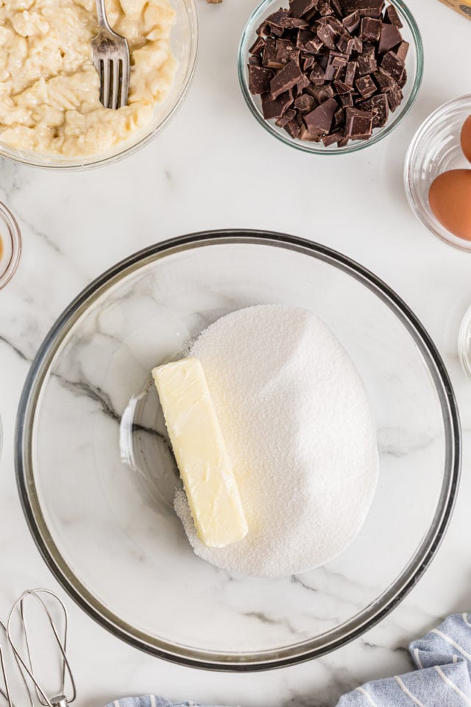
Query: What is the distance between the point at (324, 271) and the white granulated sugar near (288, 440), measured point to point? (Unit: m) Just the number.
Result: 0.117
Query: Any idea how far the stick of butter near (201, 452) is from the glass mixing bowl near (137, 478)? (Unit: m) Just the number.
Result: 0.061
Query: Tell me how far it is between the point at (69, 245) and the point at (374, 193). (Unit: m) Just the number.
Result: 0.209
